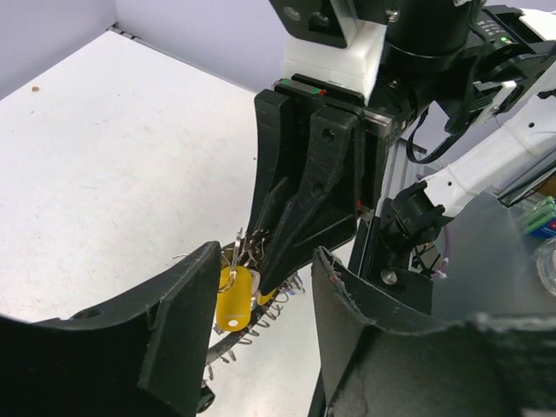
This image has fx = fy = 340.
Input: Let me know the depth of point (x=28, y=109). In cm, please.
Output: ~61.8 cm
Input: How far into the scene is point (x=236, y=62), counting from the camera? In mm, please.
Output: ~811 mm
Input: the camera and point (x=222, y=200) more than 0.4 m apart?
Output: yes
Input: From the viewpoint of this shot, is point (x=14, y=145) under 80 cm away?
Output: yes
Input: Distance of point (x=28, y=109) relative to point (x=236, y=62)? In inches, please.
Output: ~17.4 in
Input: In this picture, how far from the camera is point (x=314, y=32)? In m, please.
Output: ~0.177 m
